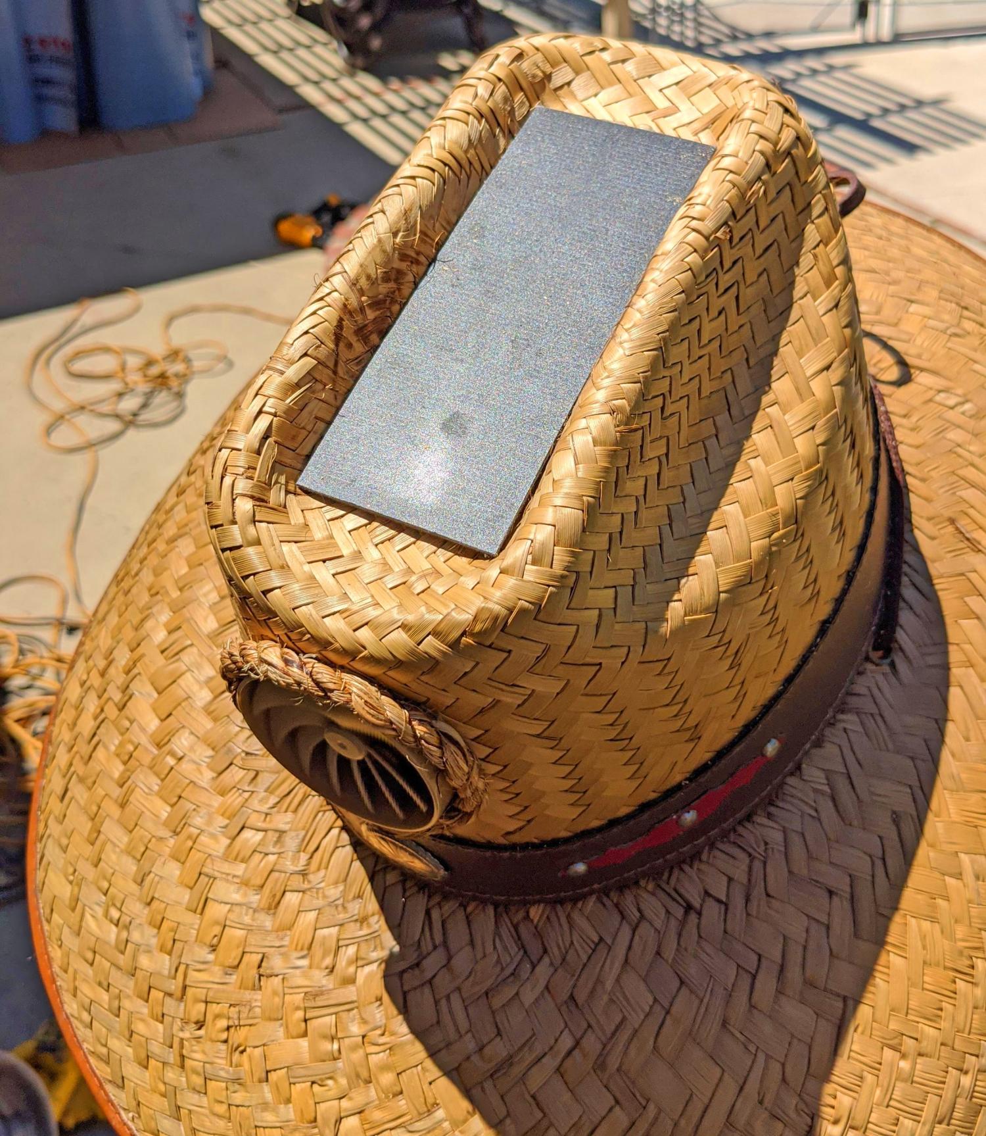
(1) please estimate depth for the brown leather hat band at (732, 765)
Solution: 42.5cm
